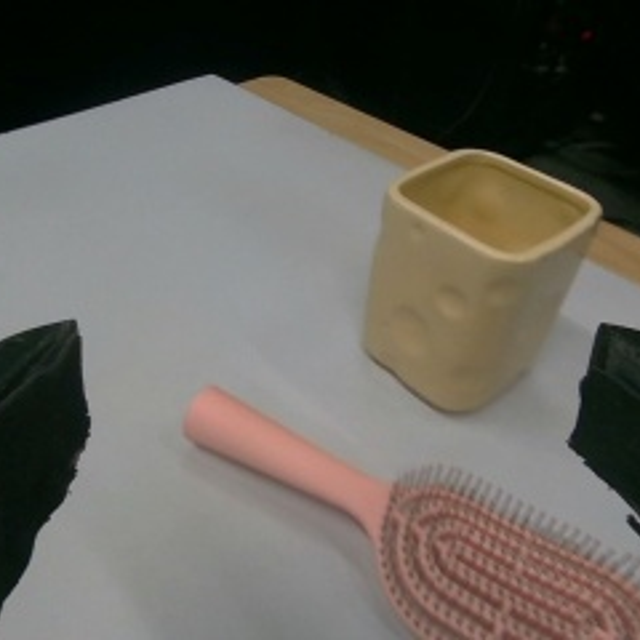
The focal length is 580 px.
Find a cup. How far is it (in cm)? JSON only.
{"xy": [478, 276], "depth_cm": 25.6}
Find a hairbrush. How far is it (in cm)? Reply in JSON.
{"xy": [428, 521], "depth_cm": 25.4}
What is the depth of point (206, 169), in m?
0.518
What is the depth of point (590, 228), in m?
0.269
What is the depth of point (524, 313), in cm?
27.1
